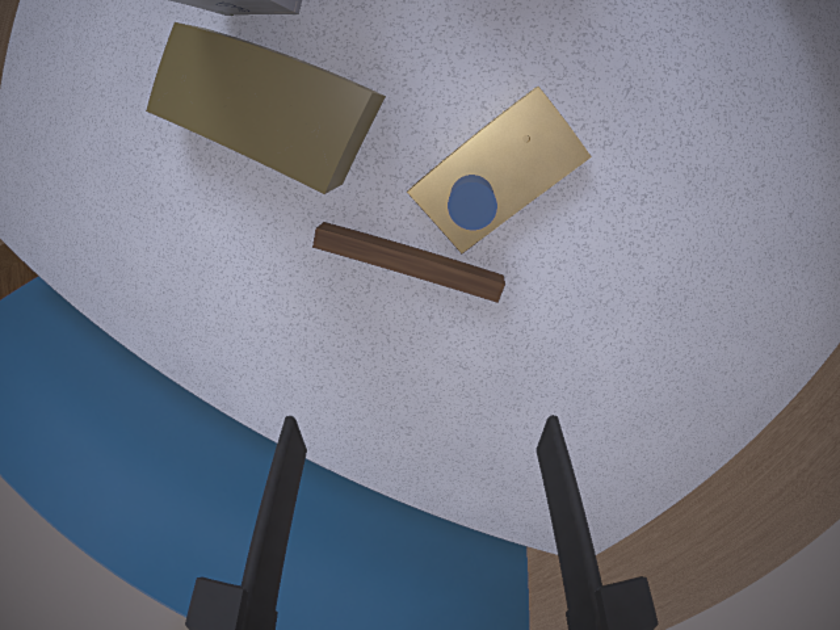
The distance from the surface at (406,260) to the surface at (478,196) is 0.062 metres.
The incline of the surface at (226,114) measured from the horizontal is 0°.
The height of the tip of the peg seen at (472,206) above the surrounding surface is 0.027 metres.
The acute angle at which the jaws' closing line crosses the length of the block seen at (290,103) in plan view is 28°.
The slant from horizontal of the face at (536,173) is 0°.
